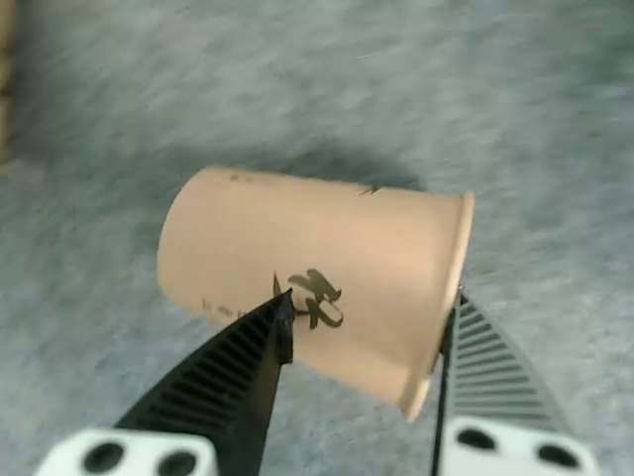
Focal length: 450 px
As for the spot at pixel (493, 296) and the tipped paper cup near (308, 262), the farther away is the spot at pixel (493, 296).
